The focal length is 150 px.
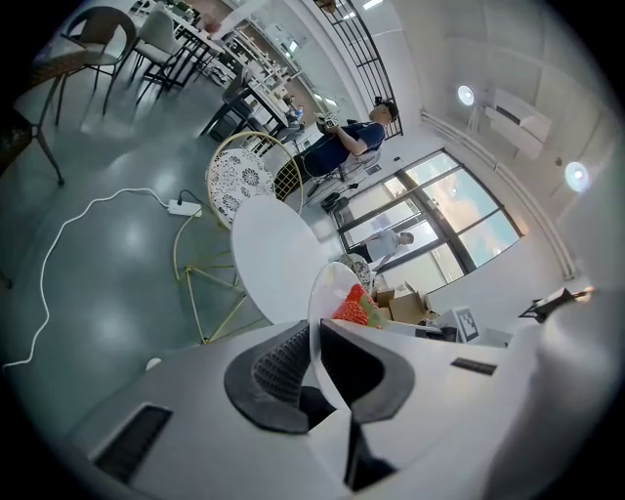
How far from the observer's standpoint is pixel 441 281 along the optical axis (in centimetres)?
279.6

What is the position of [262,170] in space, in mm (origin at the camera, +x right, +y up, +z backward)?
(-273, 409, -694)

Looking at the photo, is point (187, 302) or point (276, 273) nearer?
point (276, 273)

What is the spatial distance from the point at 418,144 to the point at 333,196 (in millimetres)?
3573

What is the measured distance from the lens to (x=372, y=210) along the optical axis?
4191mm

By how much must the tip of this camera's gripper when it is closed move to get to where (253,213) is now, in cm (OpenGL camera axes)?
(-17.4, 15.0, -26.8)

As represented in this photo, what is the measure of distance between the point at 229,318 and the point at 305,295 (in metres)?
0.660

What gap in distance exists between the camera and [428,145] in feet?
11.811

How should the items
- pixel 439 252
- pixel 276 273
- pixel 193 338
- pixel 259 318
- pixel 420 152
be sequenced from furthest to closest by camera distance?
pixel 420 152 > pixel 439 252 > pixel 259 318 > pixel 193 338 > pixel 276 273

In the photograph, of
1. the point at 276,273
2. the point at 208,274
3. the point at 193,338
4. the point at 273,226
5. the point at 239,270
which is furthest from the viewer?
the point at 208,274

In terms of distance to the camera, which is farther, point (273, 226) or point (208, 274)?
point (208, 274)

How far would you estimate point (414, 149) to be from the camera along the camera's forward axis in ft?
12.475

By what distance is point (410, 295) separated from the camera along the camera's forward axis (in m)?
2.318

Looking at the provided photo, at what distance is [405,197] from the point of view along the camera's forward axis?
3.781 m

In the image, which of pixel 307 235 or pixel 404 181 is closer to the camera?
pixel 307 235

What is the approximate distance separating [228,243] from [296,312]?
0.906 m

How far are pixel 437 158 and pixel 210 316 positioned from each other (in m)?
6.300

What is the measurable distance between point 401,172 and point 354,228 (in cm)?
245.2

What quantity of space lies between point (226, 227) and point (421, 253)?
4022mm

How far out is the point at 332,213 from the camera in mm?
4625

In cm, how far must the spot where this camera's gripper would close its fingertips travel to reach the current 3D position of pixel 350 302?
4.6

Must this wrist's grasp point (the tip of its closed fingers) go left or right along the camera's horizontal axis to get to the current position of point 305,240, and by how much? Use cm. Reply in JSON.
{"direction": "left", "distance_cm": 4.6}

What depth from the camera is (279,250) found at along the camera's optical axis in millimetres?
417

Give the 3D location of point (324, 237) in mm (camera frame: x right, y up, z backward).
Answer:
(240, 264, -3505)

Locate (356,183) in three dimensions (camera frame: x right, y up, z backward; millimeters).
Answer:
(1343, 2094, -4382)

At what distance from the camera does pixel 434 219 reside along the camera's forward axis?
321.0cm

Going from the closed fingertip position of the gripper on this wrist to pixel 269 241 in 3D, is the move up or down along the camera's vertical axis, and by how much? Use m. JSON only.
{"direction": "up", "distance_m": 0.073}
